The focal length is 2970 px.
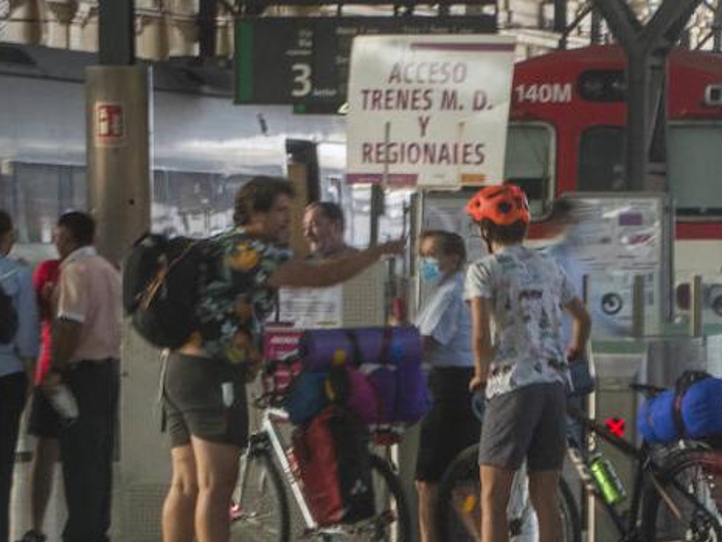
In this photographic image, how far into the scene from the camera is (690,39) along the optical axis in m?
59.3

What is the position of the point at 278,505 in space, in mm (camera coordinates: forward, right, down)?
(12866, -354, 1010)

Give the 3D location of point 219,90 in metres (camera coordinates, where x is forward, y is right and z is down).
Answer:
(32.61, -1.55, -1.98)

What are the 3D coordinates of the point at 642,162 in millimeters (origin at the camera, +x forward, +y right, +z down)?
(21489, 2035, -786)

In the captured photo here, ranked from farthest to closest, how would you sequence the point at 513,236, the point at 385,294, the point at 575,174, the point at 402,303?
the point at 575,174 > the point at 402,303 > the point at 385,294 > the point at 513,236

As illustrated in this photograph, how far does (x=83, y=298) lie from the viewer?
14.5 metres

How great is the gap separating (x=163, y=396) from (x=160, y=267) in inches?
21.3

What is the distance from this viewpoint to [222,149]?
32438 millimetres

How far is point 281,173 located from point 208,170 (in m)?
1.75

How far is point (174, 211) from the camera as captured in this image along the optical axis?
3078 centimetres

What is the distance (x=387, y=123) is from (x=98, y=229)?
341 centimetres

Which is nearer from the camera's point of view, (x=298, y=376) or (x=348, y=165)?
(x=298, y=376)

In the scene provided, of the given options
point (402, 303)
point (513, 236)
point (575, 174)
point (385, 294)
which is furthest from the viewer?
point (575, 174)

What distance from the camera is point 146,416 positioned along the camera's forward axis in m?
14.2

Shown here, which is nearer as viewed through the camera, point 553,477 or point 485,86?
point 553,477

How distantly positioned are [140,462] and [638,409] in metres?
2.48

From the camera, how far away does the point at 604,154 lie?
26.5 m

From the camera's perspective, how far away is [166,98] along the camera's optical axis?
31.0 metres

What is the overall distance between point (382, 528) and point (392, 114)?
2578 mm

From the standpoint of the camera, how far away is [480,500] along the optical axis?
39.9ft

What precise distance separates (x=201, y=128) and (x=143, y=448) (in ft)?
59.0

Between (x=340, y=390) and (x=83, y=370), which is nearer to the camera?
(x=340, y=390)

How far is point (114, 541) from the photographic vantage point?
47.6 feet
